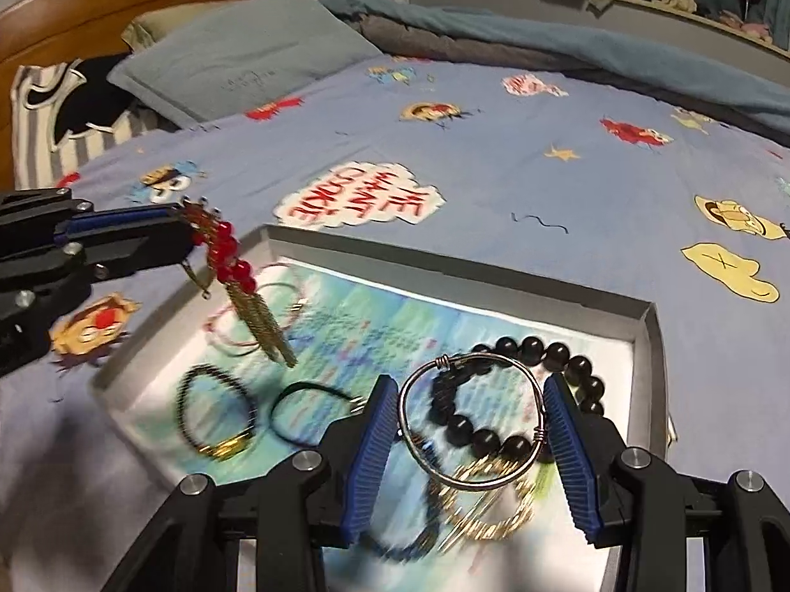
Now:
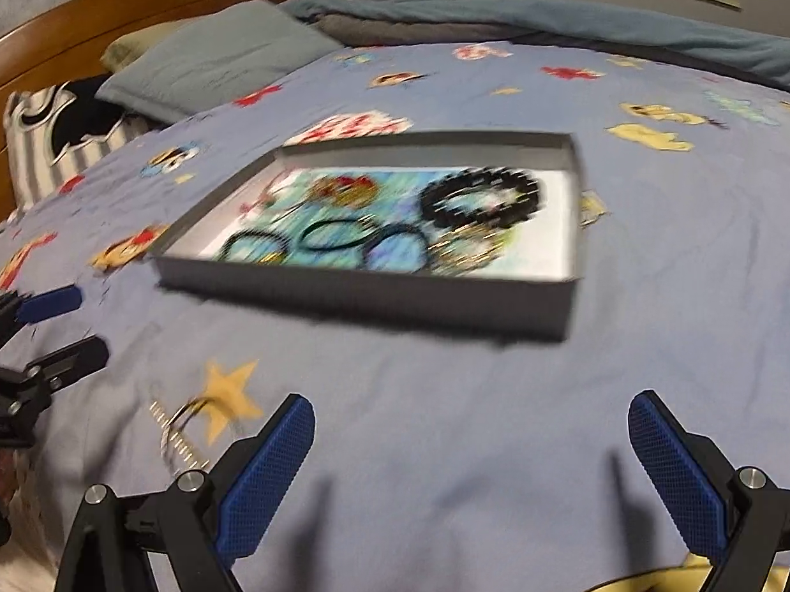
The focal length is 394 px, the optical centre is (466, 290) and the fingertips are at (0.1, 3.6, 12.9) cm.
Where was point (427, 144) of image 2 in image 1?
[454, 274]
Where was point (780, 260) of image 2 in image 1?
out of view
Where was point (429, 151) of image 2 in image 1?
[455, 283]
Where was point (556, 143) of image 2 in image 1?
[629, 311]
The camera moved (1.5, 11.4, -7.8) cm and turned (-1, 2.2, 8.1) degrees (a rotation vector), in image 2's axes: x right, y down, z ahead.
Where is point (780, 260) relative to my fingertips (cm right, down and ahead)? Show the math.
Match in image 1: out of view, so can't triangulate
Depth by eye: about 20.9 cm
Right of the camera: about 21.8 cm
Down from the camera: about -2.1 cm
Offset = (right, down, depth) - fingertips = (21.8, -2.1, 20.9) - (0.1, 3.6, 12.9) = (21.7, -5.7, 8.0) cm
Between the fingers? no
